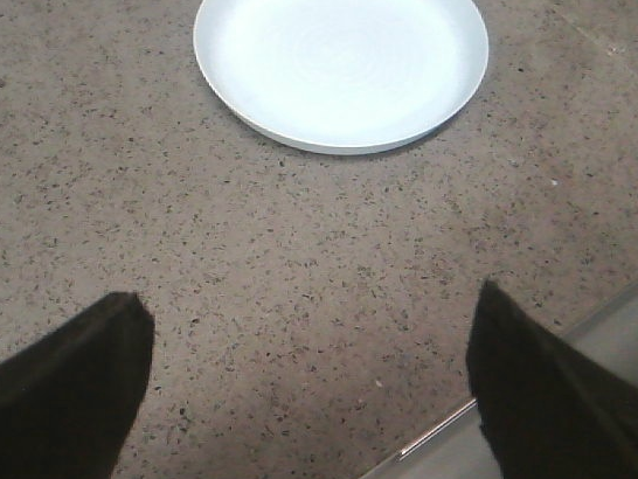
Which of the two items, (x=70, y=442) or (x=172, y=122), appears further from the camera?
(x=172, y=122)

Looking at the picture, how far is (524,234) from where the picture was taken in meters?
0.311

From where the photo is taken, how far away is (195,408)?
0.855ft

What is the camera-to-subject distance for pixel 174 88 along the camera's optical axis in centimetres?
35.1

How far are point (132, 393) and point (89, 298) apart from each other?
196 mm

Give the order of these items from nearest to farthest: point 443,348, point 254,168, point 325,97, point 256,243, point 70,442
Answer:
point 70,442
point 443,348
point 256,243
point 254,168
point 325,97

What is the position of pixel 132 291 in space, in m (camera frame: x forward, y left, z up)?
(0.285, 0.092, -0.026)

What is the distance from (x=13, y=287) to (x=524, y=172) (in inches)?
10.99

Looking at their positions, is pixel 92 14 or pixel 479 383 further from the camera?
pixel 92 14

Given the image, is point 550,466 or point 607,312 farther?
point 607,312

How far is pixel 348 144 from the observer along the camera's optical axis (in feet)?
1.076

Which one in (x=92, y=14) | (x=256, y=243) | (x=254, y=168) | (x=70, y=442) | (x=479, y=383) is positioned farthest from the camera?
(x=92, y=14)

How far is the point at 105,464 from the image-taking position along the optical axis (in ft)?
0.314

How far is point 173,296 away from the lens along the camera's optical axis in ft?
0.936

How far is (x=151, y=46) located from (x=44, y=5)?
0.279 feet

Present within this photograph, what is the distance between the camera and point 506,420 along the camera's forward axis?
0.099 meters

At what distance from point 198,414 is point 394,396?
8.8 cm

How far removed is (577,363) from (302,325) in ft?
0.663

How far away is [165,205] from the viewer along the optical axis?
0.310 meters

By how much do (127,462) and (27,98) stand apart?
0.223 m

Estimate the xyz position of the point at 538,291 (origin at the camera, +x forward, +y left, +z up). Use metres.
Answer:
(0.295, -0.111, -0.026)

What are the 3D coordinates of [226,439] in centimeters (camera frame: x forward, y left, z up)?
(25.5, 4.0, -8.7)

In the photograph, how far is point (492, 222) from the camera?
0.314 meters
